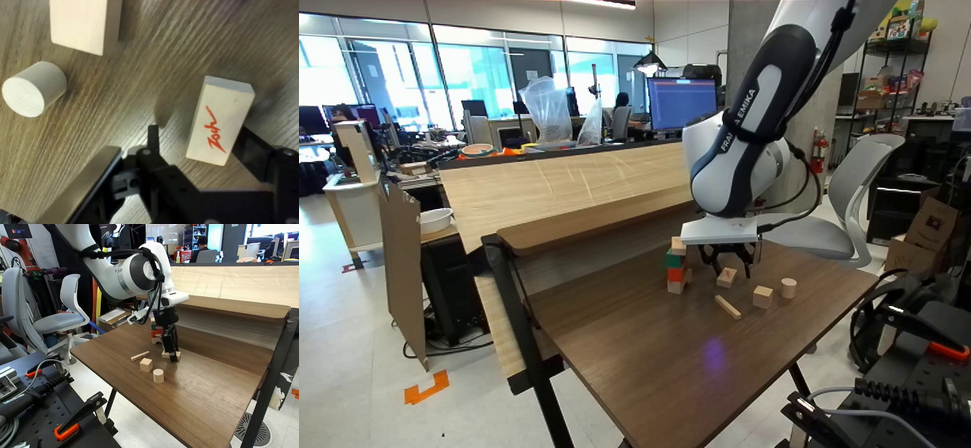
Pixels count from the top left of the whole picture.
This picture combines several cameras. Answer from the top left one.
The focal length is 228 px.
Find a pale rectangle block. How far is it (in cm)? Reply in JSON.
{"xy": [220, 124], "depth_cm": 13.6}
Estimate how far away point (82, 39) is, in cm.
12.0
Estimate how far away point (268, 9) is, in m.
0.123
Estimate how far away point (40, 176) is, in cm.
23.7
